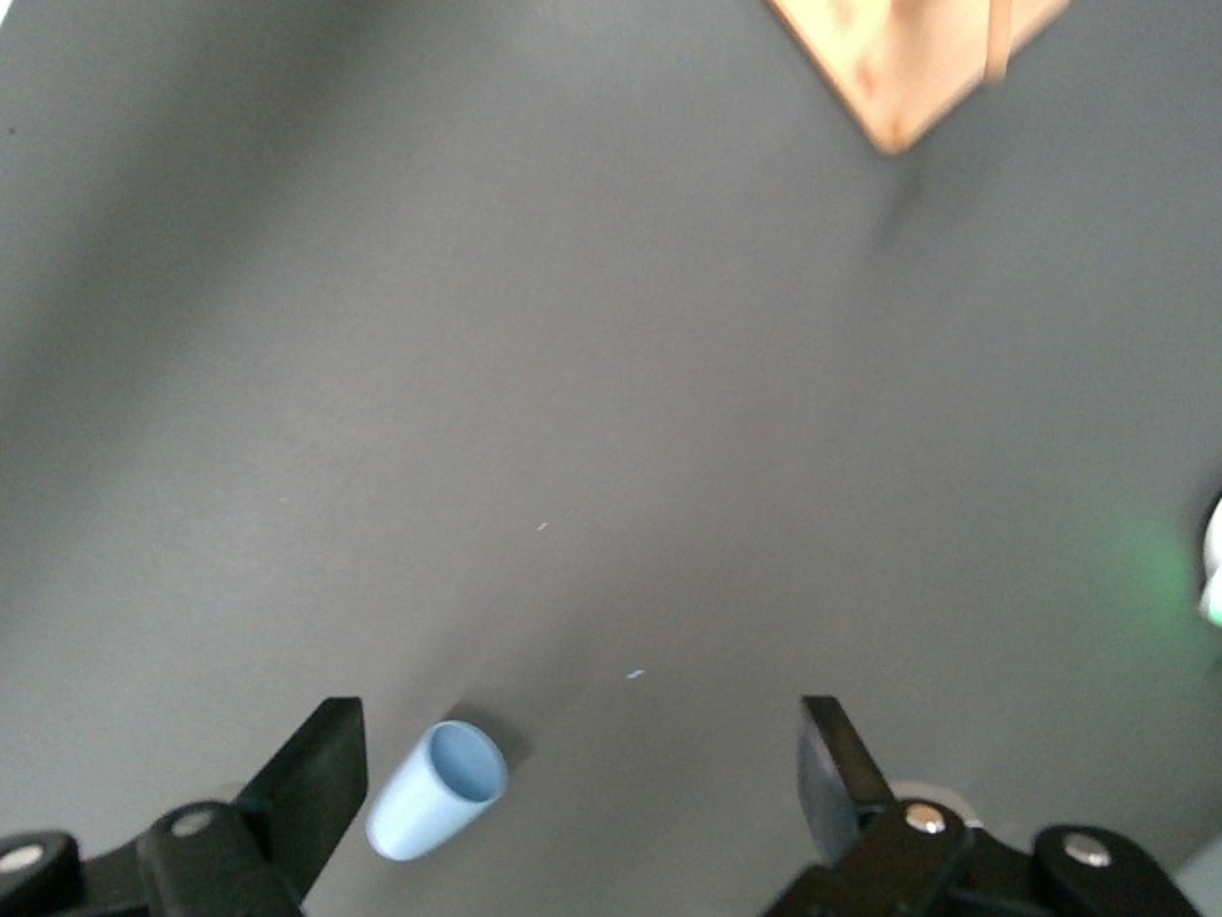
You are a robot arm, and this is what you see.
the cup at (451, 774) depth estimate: 62.2 cm
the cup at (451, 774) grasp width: 7.1 cm
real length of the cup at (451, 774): 12.8 cm
